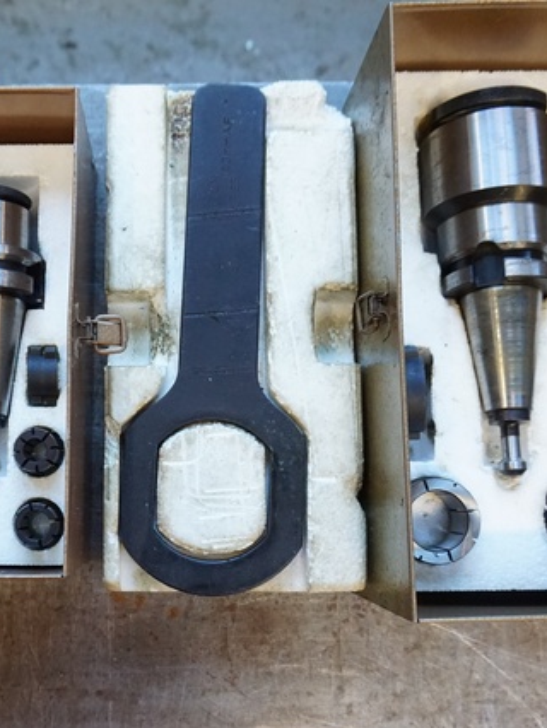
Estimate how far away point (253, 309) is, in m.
0.487
